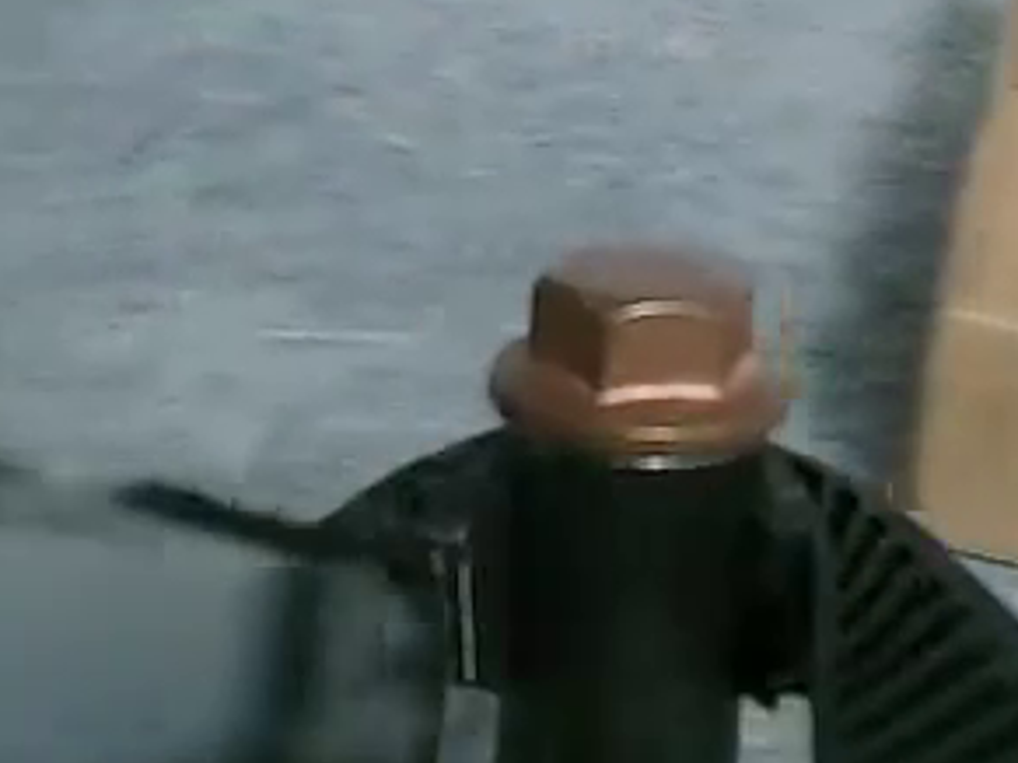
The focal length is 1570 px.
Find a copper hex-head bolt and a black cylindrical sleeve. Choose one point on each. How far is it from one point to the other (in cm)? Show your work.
Copper hex-head bolt: at (638, 355), depth ≈ 10.8 cm
Black cylindrical sleeve: at (624, 684), depth ≈ 11.2 cm
Gap in the image plane ≈ 2.4 cm
Depth gap = 11.2 - 10.8 = 0.4 cm
Total distance = √(gap in the image plane² + depth gap²) = √(2.4² + 0.4²) = 2.4 cm
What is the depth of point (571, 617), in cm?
11.1
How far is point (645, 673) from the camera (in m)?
0.112
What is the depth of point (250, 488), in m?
0.273
